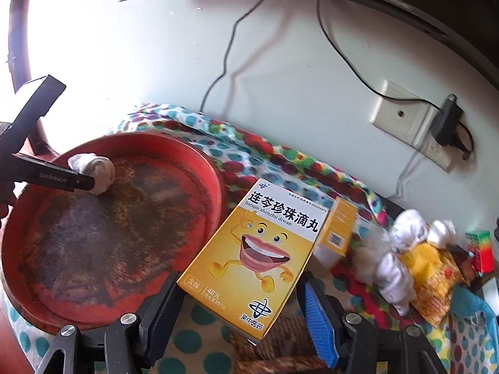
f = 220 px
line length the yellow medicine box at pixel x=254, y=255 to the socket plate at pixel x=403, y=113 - 0.347 meters
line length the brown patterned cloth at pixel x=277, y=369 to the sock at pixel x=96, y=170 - 0.298 meters
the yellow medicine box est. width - 0.050 meters
